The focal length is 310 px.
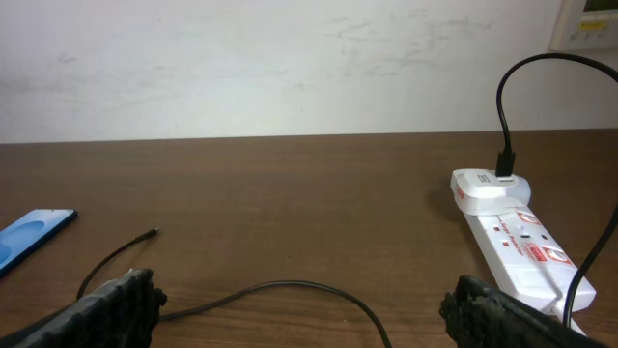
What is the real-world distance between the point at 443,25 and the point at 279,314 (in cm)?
50.6

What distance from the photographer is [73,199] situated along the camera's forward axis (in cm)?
48.5

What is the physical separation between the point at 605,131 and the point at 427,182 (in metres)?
0.383

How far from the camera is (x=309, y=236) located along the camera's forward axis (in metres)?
0.371

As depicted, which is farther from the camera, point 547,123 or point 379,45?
point 547,123

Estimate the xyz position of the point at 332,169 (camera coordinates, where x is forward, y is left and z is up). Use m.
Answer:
(0.506, -0.043, 0.005)

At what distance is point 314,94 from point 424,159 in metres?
0.232

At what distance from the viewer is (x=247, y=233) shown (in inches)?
15.13

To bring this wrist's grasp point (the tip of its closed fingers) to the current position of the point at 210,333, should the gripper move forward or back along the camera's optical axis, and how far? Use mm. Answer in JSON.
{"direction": "forward", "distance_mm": 175}

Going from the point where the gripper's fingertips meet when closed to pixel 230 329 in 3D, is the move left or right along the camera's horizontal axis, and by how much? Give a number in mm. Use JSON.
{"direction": "left", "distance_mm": 66}

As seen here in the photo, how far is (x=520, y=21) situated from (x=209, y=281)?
1.965 feet

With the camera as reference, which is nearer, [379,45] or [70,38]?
[379,45]

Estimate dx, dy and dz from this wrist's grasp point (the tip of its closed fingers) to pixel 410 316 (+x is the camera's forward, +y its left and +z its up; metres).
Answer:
(0.176, -0.091, -0.090)

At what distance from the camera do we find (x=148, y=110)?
645mm

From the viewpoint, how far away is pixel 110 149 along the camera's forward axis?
25.60 inches

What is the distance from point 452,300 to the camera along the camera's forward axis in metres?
0.097

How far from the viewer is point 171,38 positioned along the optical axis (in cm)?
56.9

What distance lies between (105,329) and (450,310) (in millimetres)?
96

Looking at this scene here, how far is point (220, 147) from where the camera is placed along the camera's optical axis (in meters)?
0.616

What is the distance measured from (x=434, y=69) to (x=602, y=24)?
24.3cm

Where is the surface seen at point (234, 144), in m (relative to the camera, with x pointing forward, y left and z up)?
(0.625, 0.144, 0.057)

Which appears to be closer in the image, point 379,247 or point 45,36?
point 379,247

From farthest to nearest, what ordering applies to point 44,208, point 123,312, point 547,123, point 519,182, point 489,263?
point 547,123
point 44,208
point 519,182
point 489,263
point 123,312

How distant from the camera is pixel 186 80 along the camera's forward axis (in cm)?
60.5

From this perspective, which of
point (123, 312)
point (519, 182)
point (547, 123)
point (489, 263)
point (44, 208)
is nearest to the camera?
point (123, 312)

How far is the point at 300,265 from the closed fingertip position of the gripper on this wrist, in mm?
245

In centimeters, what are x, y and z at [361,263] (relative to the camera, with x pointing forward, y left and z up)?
(32.8, -5.8, -9.5)
